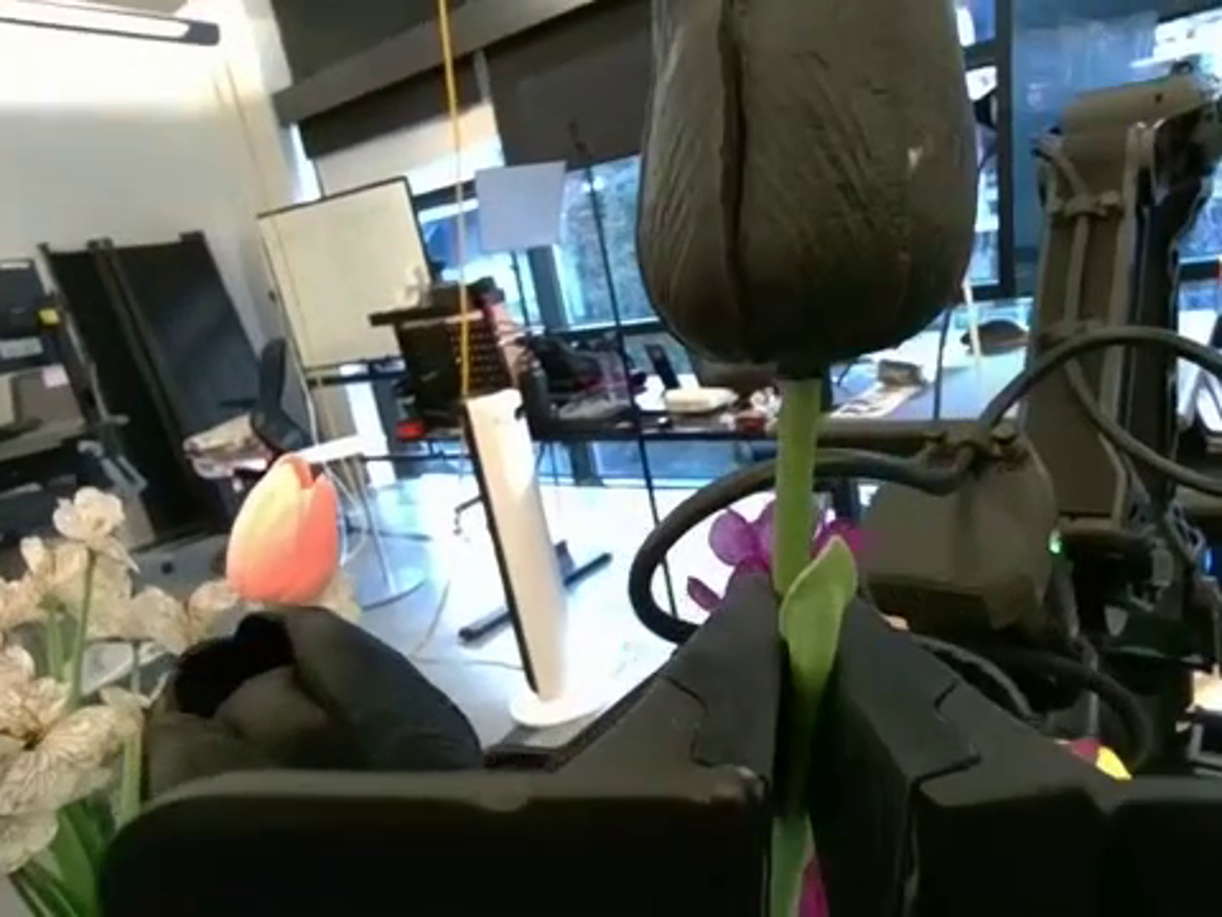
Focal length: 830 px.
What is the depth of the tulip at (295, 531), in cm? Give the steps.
Physical size ≈ 3.1 cm
Opposite edges: (233, 525), (337, 536)
Apparent size = √((337 - 233)² + (536 - 525)²) = 105 px
Distance from the camera = focal length · physical size / apparent size = 830 · 3.1 / 105 = 24.5 cm
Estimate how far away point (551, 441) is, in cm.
245.7
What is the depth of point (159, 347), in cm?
430.5
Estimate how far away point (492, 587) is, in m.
3.537
